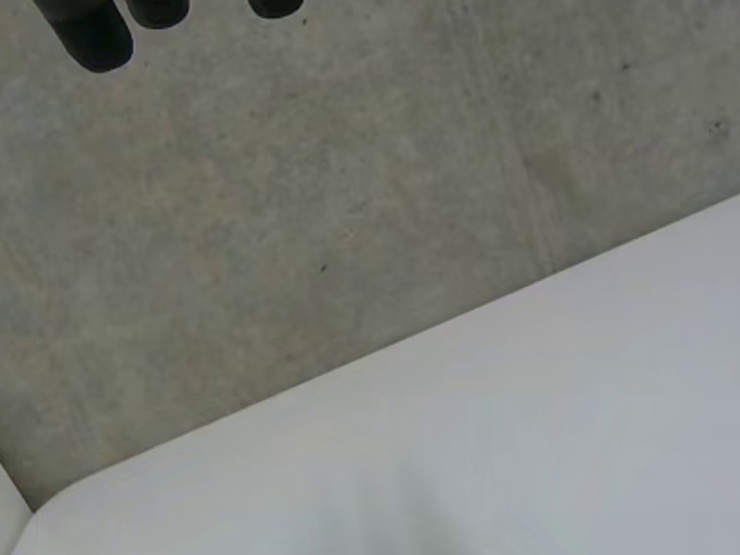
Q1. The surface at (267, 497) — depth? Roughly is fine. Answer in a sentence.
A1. In camera coordinates, the surface at (267, 497) has a depth of 55 centimetres.

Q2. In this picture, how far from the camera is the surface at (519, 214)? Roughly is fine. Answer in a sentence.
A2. The depth of the surface at (519, 214) is 71 centimetres.

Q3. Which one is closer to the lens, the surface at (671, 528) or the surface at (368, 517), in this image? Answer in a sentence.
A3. Looking at the surface at (671, 528) and the surface at (368, 517), what sits nearer the lens is the surface at (671, 528).

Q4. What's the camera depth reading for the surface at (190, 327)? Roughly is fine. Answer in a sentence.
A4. Looking through the camera, the surface at (190, 327) is about 70 centimetres away.

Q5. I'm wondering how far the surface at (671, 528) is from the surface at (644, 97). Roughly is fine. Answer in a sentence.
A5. In the real scene, the surface at (644, 97) and the surface at (671, 528) are separated by 46 centimetres, point to point.

